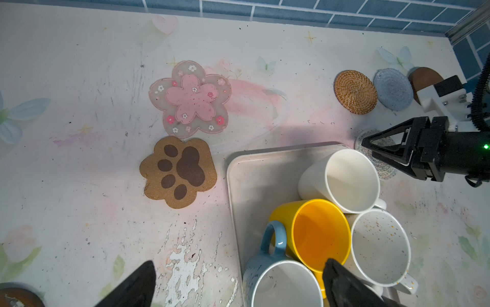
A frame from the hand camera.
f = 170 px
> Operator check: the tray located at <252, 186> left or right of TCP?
Right.
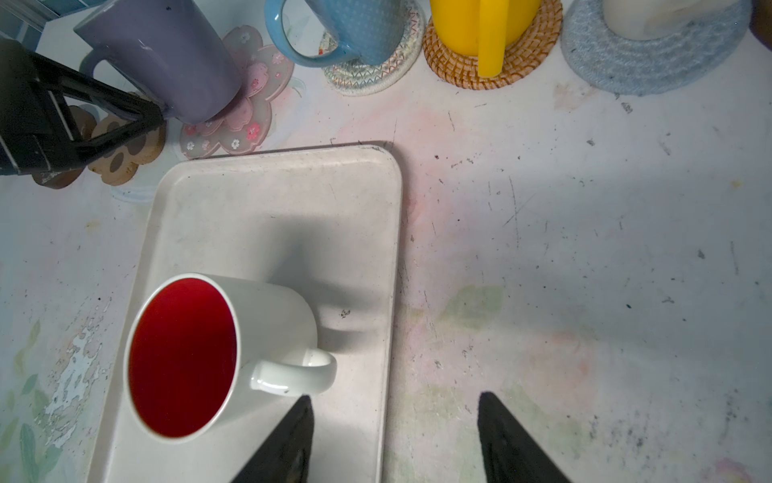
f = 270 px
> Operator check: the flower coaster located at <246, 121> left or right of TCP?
Left.
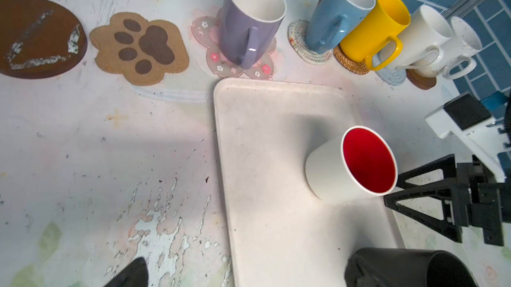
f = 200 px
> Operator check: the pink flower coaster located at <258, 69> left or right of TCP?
Right.
